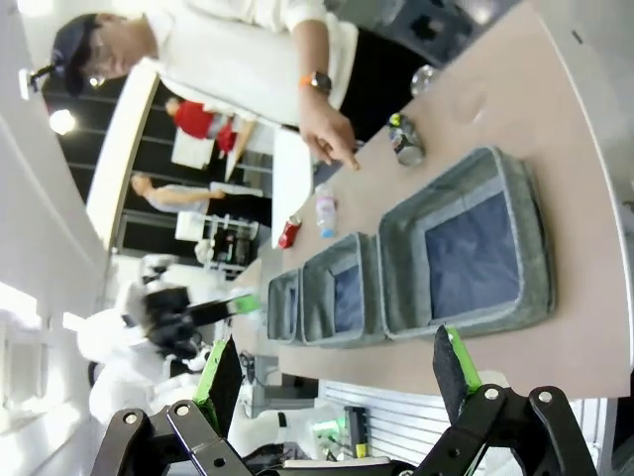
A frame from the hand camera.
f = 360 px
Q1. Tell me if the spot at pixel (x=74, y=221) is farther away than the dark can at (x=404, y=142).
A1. Yes

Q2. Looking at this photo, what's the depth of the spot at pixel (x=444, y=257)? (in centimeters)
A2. The spot at pixel (x=444, y=257) sits about 58.5 centimeters away.

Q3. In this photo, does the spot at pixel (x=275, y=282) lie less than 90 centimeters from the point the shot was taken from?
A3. No

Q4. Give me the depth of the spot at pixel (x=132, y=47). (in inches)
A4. The spot at pixel (x=132, y=47) sits about 28.8 inches away.

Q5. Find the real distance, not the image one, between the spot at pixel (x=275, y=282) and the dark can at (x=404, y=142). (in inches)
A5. I get 29.5 inches.

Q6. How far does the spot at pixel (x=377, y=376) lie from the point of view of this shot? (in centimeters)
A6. I'd estimate 71.7 centimeters.

